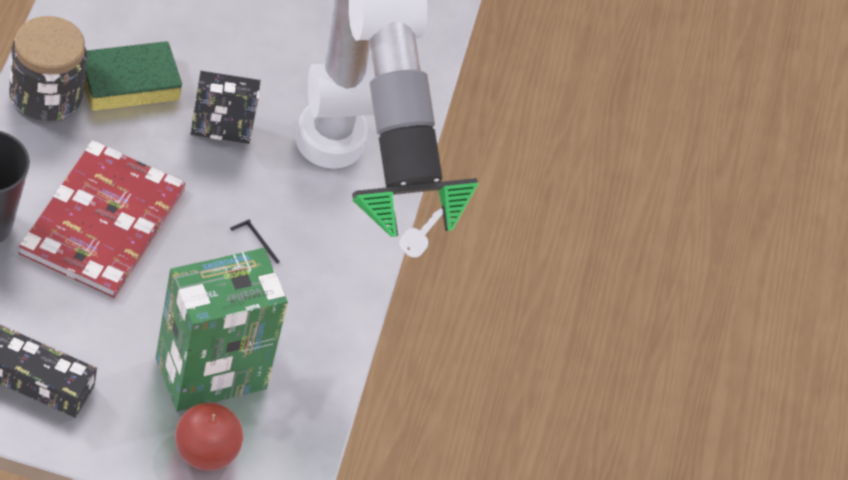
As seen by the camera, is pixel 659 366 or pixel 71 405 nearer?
pixel 71 405

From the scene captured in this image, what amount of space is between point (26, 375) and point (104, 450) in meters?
0.111

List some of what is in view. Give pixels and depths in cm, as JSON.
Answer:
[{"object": "key", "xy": [417, 237], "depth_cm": 224.2}, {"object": "book", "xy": [102, 219], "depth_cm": 247.4}]

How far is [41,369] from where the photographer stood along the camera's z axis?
7.607 feet

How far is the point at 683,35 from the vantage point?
3.987 meters

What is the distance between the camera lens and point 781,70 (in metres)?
3.981

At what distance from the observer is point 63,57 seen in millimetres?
2491

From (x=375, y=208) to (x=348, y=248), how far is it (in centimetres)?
30.3

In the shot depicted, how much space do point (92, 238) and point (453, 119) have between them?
1393mm

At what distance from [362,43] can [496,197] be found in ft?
4.069

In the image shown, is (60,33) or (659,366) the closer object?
(60,33)

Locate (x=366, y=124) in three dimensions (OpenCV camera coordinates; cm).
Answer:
(-6.6, -13.3, 260.0)

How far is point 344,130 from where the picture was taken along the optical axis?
256.4 cm

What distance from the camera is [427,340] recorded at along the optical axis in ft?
11.473

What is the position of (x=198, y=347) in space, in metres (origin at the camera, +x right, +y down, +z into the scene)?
(-0.228, 0.108, 2.272)

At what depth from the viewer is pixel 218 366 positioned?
2.319 metres

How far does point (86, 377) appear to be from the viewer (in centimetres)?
232.3

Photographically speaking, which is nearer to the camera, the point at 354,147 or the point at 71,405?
the point at 71,405
